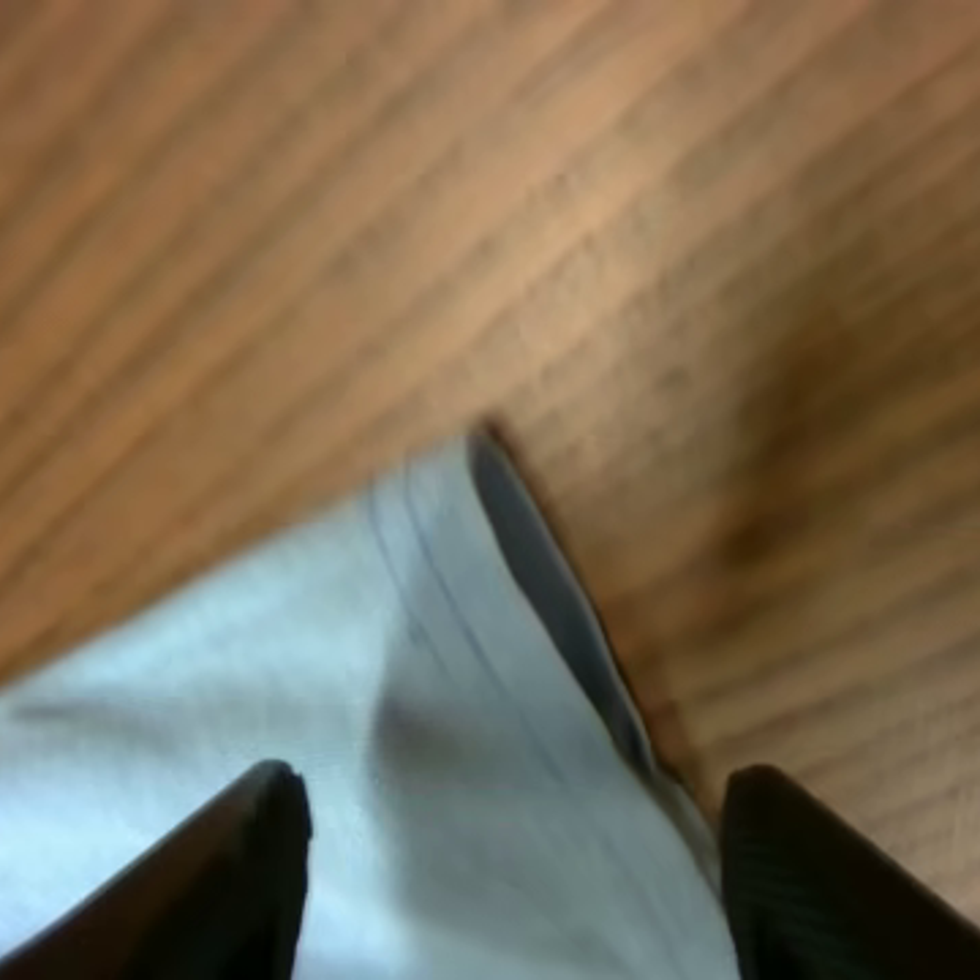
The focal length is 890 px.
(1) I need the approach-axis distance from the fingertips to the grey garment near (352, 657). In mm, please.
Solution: 41
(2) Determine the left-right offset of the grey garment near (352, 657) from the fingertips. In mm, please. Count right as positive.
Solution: -25
